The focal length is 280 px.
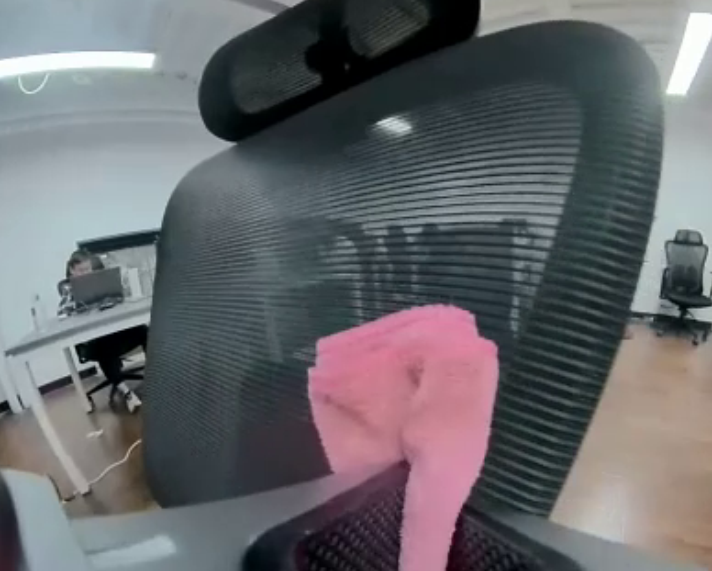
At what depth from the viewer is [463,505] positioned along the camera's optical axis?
0.222 feet

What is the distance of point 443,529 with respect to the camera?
6.7 cm

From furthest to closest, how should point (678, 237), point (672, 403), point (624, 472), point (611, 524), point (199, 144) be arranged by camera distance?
point (199, 144), point (678, 237), point (672, 403), point (624, 472), point (611, 524)

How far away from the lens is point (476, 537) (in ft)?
0.19

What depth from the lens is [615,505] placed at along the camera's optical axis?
467 mm

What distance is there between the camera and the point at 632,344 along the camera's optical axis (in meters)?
1.58

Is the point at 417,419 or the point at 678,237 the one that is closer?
the point at 417,419

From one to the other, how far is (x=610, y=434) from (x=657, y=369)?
3.261 ft

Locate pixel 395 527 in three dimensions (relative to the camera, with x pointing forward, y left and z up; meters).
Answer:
(0.073, -0.009, -0.083)

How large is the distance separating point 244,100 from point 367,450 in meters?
0.36

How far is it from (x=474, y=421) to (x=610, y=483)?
1.18 metres

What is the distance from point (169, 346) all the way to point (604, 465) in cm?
134.6

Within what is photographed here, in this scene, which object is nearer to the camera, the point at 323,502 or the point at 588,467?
the point at 323,502

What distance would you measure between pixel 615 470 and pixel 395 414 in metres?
1.25

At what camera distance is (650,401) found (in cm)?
88.0

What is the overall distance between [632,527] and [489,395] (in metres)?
1.08

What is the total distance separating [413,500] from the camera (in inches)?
2.93

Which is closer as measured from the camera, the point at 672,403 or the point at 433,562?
the point at 433,562

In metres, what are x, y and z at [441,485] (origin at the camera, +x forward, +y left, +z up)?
(0.071, -0.025, -0.064)

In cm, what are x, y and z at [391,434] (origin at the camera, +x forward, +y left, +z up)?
(9.1, -1.1, -5.4)

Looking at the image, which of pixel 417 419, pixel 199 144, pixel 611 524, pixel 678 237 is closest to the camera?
pixel 417 419

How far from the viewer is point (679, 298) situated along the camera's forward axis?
1.48m

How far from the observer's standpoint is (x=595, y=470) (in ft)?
2.10
